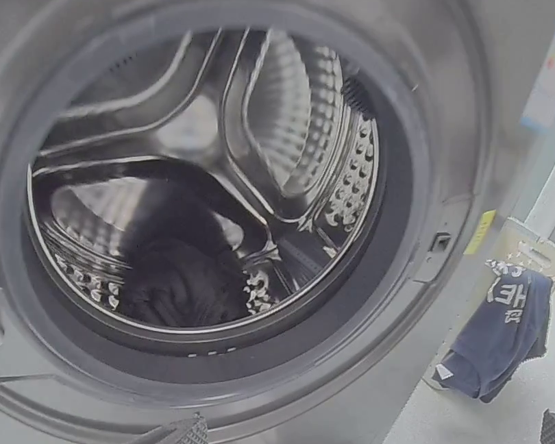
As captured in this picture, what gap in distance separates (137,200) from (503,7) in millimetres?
477

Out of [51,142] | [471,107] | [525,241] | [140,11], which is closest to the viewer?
[140,11]

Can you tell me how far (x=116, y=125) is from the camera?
1.436 ft

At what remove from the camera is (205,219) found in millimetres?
551

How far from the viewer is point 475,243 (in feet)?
1.109

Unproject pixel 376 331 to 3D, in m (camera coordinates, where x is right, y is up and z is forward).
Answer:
(0.102, -0.117, 0.358)

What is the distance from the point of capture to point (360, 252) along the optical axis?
1.194 ft

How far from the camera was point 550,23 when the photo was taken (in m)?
0.220

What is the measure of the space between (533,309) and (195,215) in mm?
611

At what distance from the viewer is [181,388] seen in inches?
11.68

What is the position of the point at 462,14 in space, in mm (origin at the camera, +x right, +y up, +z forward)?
(117, 145, 201)

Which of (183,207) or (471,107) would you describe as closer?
(471,107)

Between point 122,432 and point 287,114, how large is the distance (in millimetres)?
441

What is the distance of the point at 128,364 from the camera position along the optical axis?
11.15 inches

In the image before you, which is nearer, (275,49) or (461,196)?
(461,196)

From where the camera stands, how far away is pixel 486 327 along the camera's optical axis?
545mm

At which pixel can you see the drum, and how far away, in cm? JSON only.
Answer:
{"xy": [189, 183], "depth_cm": 51.0}

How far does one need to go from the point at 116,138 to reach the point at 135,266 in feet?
0.570
